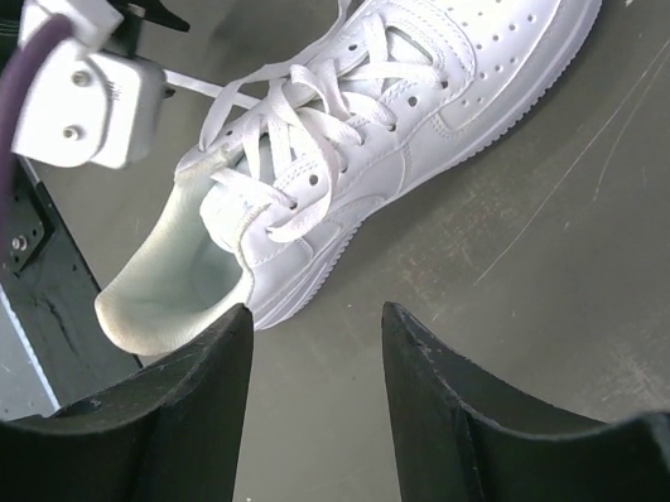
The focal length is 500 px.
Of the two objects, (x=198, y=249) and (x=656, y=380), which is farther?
(x=198, y=249)

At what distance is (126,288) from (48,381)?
0.925 feet

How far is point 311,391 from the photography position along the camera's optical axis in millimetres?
326

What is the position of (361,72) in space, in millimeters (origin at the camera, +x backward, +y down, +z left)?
(-206, -75, -11)

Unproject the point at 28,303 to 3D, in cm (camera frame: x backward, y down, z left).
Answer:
(-46.4, 5.0, 29.3)

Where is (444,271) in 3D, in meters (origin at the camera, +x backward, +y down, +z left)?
(-0.276, 0.012, -0.061)

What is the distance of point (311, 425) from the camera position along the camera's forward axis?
1.080ft

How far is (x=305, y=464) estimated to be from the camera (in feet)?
1.095

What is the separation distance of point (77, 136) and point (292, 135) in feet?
0.265

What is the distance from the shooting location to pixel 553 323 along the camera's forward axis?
251mm

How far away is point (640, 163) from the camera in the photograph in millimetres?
227

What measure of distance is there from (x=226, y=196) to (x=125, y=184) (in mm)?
222

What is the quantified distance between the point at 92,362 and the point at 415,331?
39.4 centimetres

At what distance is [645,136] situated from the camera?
224 mm

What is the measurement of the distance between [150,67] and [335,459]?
25.8 cm

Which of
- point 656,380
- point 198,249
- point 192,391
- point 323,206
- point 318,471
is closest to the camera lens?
point 192,391

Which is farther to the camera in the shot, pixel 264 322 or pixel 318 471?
pixel 318 471

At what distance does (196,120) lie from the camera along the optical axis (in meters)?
0.352

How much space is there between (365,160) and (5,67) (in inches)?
6.57

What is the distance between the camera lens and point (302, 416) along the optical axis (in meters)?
0.332

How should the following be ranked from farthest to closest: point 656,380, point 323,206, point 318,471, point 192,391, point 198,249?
point 318,471 > point 198,249 > point 656,380 > point 323,206 > point 192,391

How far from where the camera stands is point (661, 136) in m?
0.222

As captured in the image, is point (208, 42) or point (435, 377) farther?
point (208, 42)
